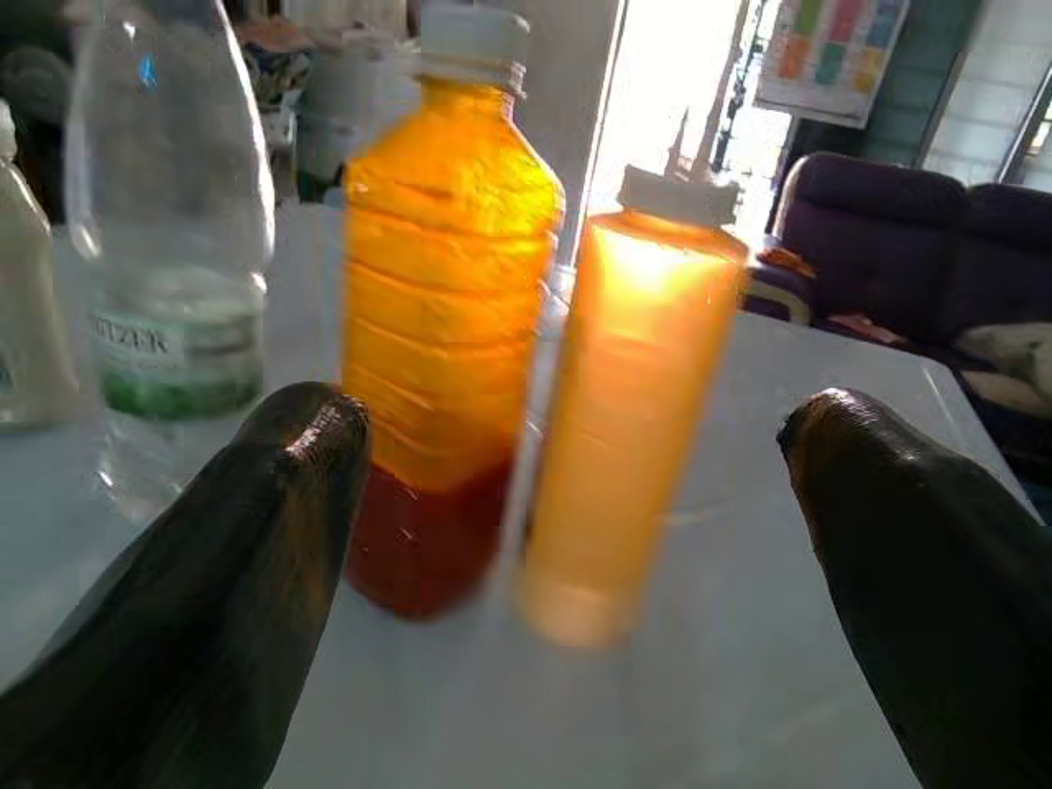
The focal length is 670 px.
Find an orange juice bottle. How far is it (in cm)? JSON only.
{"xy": [454, 214], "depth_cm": 19.1}
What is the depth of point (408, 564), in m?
0.235
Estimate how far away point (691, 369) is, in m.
0.205
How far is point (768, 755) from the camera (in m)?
0.213
